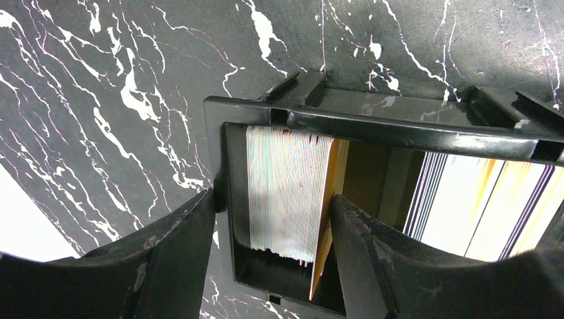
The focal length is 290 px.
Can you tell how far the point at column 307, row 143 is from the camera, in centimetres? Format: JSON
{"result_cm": 13.0}

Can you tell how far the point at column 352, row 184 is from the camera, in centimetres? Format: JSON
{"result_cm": 16.5}

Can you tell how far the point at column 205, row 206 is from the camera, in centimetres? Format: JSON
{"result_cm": 12.5}

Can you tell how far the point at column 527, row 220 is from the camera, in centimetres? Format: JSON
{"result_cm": 13.4}

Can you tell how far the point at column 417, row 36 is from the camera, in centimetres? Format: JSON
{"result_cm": 15.3}

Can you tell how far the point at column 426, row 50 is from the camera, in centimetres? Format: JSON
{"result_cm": 15.4}

